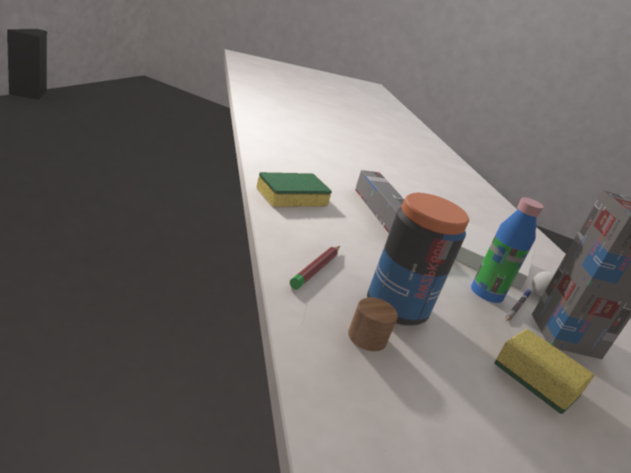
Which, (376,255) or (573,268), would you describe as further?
(376,255)

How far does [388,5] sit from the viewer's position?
330.5 centimetres

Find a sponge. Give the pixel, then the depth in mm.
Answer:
(543, 370), 572 mm

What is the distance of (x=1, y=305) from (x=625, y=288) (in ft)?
5.536

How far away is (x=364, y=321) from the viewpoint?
564 millimetres

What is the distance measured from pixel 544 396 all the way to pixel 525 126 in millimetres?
3024

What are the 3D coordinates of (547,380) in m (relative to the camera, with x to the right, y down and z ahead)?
(0.257, 0.159, 0.570)

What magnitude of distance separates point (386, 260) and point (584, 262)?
254mm

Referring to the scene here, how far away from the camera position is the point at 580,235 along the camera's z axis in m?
0.667

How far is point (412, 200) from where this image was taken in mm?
597

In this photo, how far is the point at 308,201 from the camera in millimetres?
857

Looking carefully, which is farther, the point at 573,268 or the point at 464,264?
the point at 464,264

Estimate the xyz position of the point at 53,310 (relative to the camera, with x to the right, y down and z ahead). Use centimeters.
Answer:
(-84.0, 23.6, 165.3)

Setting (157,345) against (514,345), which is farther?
(157,345)

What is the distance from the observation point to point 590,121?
3119 mm

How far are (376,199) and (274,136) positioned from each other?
0.342 m

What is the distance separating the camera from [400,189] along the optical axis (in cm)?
104.5

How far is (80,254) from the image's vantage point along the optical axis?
193.9cm
